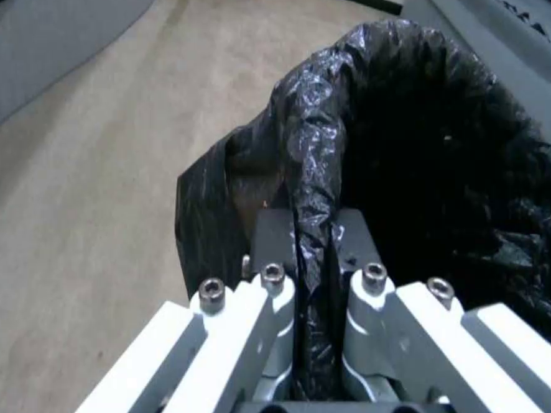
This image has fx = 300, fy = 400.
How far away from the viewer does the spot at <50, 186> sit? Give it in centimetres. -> The spot at <50, 186> sits about 60.0 centimeters away.
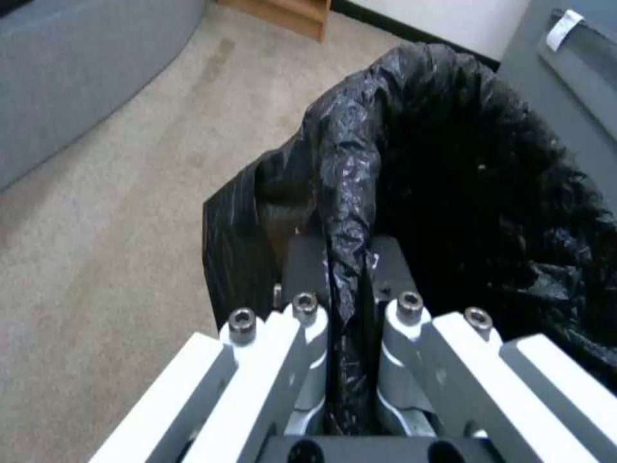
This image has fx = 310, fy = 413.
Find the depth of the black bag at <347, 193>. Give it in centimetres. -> Maybe 9.9 centimeters.
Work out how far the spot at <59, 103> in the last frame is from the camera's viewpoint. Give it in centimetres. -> Somewhere near 55.3 centimeters.
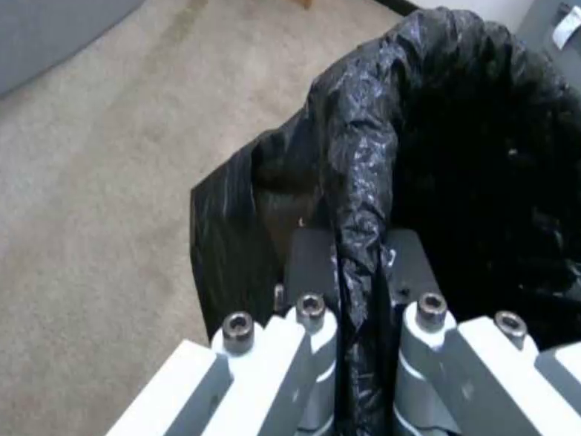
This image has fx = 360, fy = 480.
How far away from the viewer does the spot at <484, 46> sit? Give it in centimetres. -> It's 15.3 centimeters away.
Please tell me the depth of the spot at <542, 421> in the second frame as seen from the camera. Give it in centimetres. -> Looks like 5.0 centimeters.
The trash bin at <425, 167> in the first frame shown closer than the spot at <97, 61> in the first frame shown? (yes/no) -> yes
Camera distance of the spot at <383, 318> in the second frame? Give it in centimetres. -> Somewhere near 8.1 centimeters.
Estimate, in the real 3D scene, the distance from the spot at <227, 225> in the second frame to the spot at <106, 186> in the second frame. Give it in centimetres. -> roughly 54.6 centimeters
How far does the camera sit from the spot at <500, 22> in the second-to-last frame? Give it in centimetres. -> Its depth is about 137.0 centimeters.
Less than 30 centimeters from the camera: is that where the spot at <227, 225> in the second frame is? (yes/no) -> yes
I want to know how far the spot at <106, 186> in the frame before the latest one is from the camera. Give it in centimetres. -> I'd estimate 57.1 centimeters.
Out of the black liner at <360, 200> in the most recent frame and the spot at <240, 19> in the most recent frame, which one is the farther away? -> The spot at <240, 19> in the most recent frame is the farther one.
